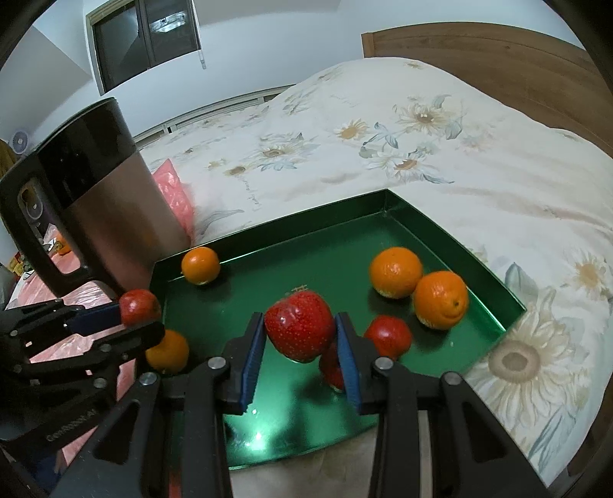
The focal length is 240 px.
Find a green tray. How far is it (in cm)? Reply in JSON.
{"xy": [324, 248], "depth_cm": 25.2}
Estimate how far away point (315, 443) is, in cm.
11.3
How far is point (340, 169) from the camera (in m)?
0.37
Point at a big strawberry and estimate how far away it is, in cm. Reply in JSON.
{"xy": [299, 322], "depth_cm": 10.1}
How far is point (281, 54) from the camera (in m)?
1.35
